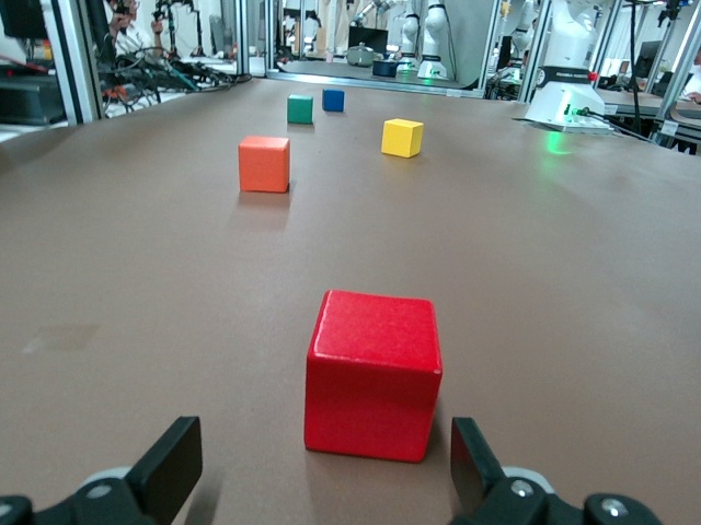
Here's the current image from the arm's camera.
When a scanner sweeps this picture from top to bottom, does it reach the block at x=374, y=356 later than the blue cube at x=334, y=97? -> yes
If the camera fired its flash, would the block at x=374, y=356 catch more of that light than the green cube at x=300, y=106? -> yes
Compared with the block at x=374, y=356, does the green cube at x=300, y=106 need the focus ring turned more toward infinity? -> yes
